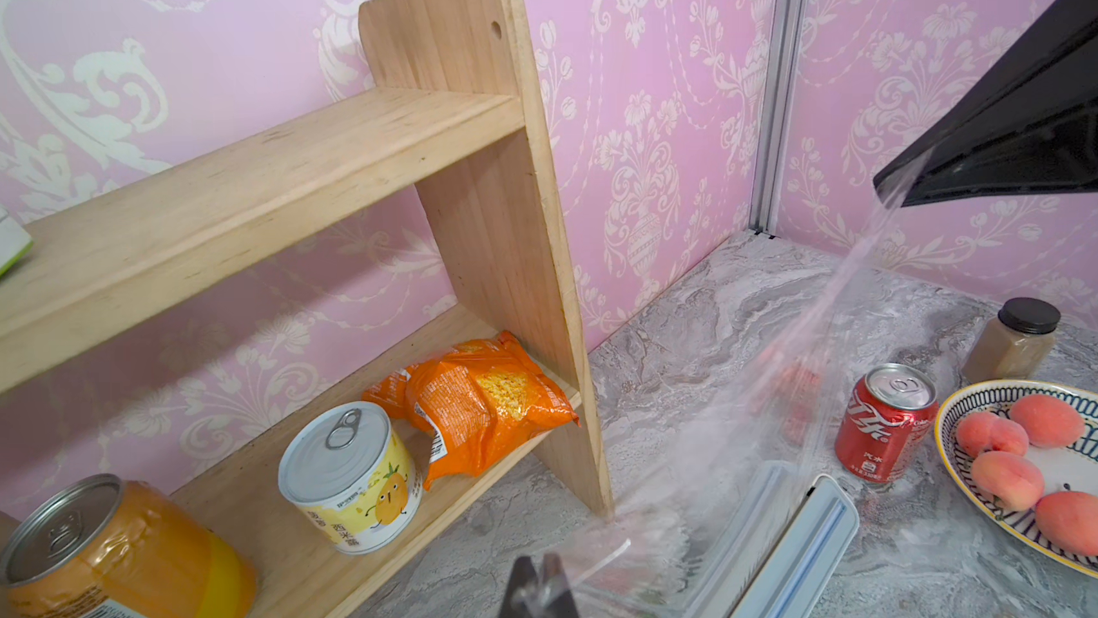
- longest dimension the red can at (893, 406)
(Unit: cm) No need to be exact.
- It's 12 cm long.
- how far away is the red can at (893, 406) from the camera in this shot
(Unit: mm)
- Looks like 403 mm.
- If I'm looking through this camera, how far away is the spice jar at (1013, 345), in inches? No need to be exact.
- 18 in.
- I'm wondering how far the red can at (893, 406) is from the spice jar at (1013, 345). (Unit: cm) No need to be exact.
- Just about 19 cm.
